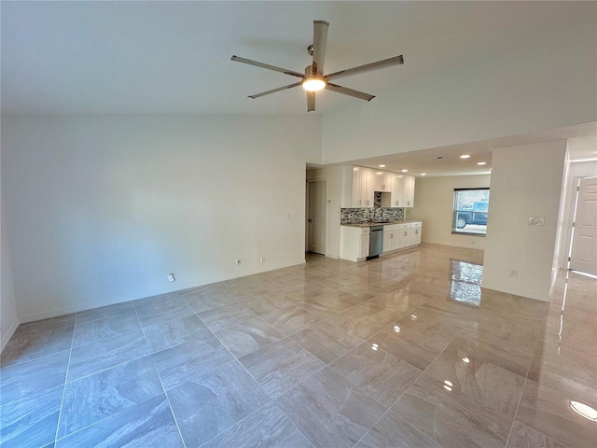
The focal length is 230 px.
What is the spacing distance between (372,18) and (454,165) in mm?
4739

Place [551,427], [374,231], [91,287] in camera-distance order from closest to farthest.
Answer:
[551,427]
[91,287]
[374,231]

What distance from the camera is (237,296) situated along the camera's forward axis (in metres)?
3.72

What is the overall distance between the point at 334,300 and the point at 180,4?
11.9 ft

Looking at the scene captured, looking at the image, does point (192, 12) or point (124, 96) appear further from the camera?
point (124, 96)

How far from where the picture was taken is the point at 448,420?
1606mm

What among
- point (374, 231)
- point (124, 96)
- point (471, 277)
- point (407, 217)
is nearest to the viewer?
point (124, 96)

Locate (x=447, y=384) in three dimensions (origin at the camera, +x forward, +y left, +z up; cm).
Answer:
(193, -123, -132)

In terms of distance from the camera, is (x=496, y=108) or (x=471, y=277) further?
(x=471, y=277)

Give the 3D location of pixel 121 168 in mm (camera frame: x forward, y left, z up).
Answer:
(3398, 2571, 807)

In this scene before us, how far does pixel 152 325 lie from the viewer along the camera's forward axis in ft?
9.43

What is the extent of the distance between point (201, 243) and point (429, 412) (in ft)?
12.4

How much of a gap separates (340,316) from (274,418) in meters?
1.60

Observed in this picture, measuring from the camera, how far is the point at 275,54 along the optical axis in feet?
8.55

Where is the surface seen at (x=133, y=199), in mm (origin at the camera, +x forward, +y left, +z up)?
(3512, 2474, 372)

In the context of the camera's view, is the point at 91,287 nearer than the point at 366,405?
No

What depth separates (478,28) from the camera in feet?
8.30

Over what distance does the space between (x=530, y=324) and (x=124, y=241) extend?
18.3ft

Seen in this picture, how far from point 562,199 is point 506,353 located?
271 centimetres

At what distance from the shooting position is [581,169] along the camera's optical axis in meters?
4.98

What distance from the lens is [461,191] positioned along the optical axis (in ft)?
26.1

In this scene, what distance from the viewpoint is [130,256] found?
354 cm

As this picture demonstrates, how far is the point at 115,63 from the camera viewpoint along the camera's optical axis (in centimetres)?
218
